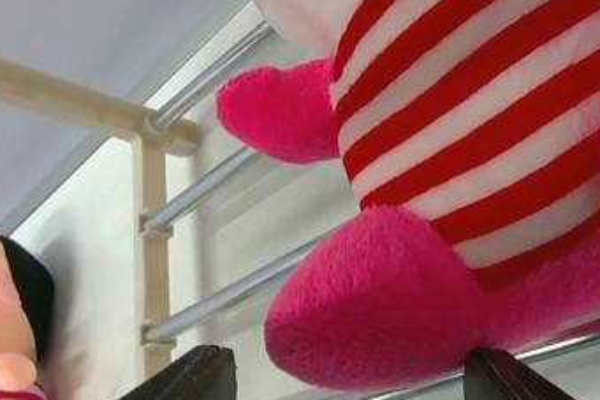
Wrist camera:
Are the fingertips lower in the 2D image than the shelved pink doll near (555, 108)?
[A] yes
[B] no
A
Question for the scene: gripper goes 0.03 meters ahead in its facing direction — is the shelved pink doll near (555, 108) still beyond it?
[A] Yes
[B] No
B
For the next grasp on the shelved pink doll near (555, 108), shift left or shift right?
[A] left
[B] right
B
